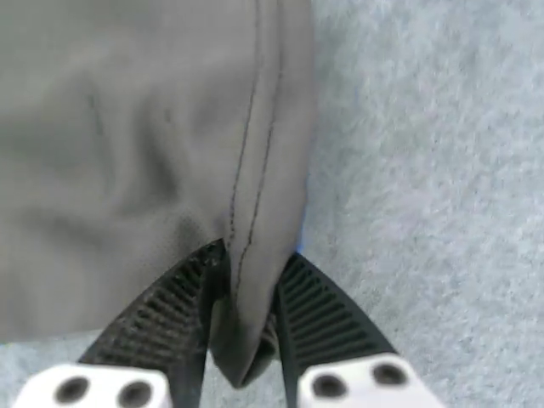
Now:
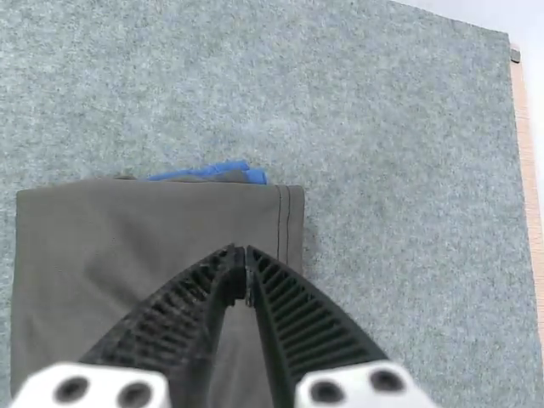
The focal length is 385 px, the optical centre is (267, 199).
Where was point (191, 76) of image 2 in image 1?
out of view
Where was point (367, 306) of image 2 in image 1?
[420, 202]
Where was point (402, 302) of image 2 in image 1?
[471, 202]
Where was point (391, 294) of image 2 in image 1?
[457, 190]
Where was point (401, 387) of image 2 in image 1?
on the gripper
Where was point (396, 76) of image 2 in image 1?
out of view
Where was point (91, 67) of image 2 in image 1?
out of view
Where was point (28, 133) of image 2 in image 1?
out of view
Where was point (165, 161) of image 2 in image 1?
out of view
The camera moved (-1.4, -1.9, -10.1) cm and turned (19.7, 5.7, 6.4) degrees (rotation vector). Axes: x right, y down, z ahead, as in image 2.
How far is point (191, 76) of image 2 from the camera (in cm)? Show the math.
Match in image 1: out of view, so can't triangulate
Depth ~ 29.7 cm
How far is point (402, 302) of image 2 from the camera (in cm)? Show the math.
Match in image 1: (471, 202)
Lens distortion: small
Corrected for the turn = (471, 202) rotated by (-19.7, -5.7, -6.4) degrees = (440, 315)
Disparity in x = 440 - 402 = 38 px
Pixels from centre = 440 - 267 = 173 px
Depth = (focal length * move right - pixels from centre * move ahead) / disparity = (385 * (-1.4) - 173 * (-10.1)) / 38 = (-539 - (-1747.3)) / 38 = 1208.3 / 38 = 31.8 cm
